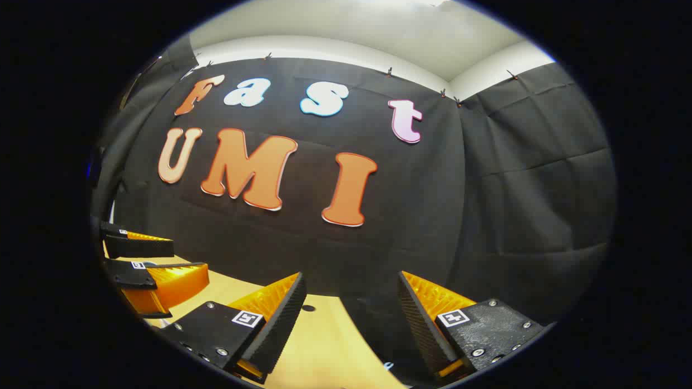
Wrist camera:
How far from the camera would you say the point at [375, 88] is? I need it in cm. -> about 73.8 cm
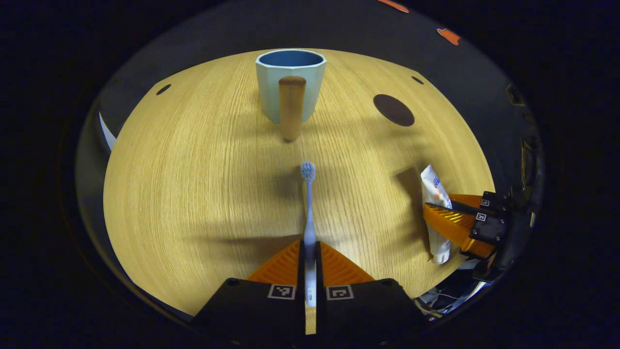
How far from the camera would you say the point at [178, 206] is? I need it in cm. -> about 15.8 cm
